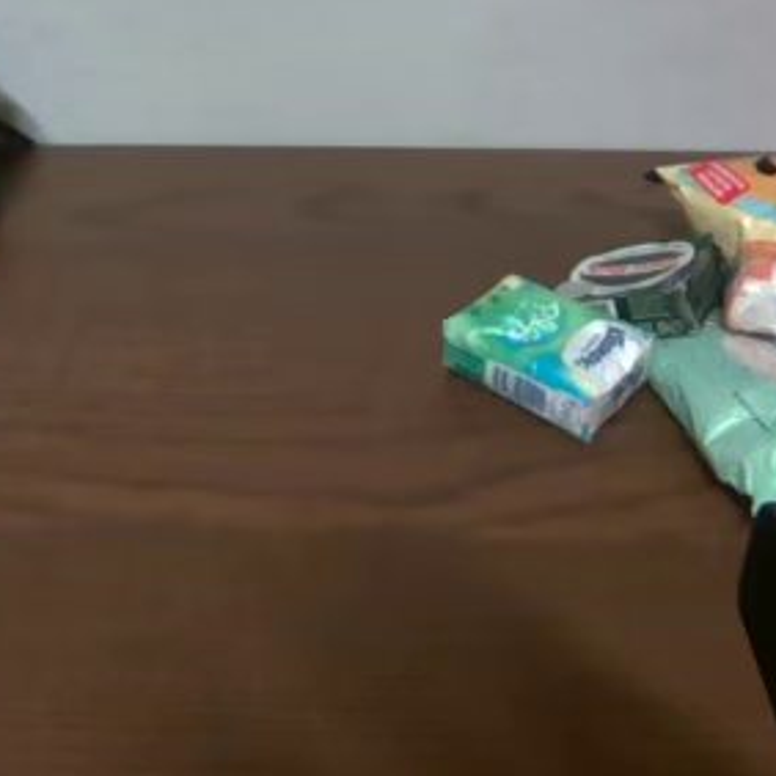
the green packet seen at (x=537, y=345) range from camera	372 millimeters
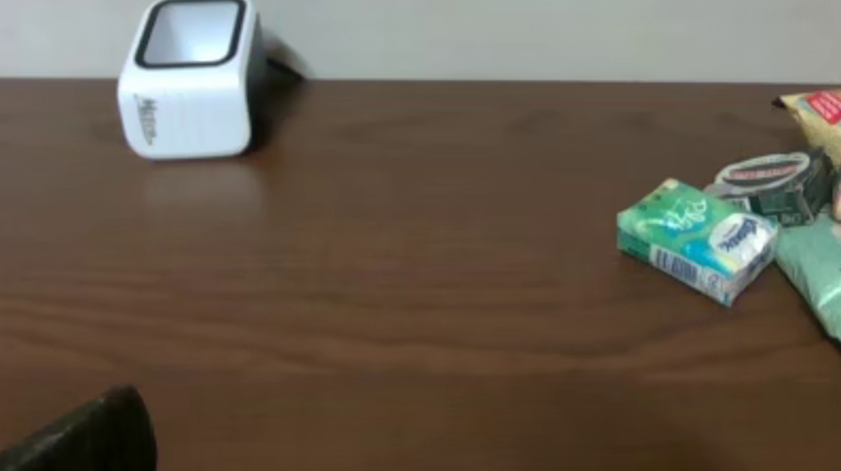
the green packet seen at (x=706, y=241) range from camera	365 millimeters
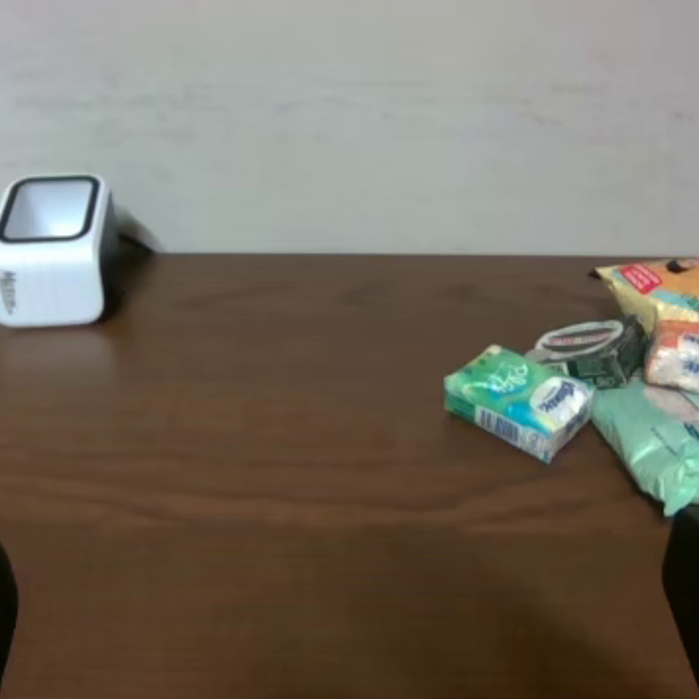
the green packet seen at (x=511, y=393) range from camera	374 millimeters
